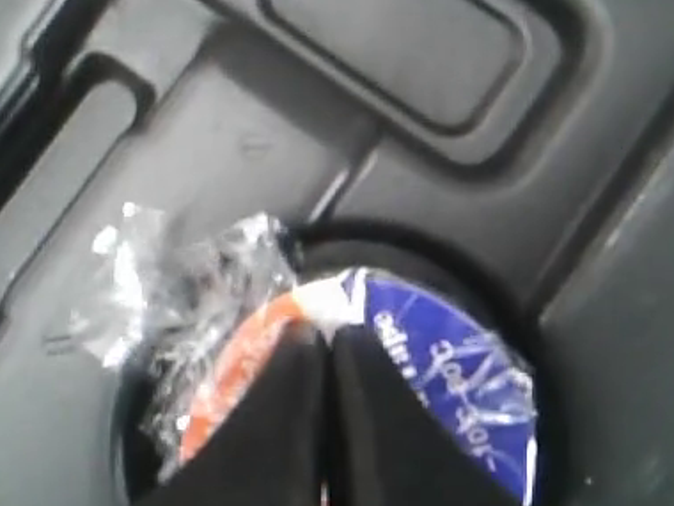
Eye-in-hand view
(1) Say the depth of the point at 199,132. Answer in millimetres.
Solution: 125 millimetres
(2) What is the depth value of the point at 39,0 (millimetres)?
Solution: 119 millimetres
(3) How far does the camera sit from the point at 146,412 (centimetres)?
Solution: 12.8 centimetres
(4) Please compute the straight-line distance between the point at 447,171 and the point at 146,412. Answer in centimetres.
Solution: 5.7 centimetres
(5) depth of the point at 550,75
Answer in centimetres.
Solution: 13.4 centimetres
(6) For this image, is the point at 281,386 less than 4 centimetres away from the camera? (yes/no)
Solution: no
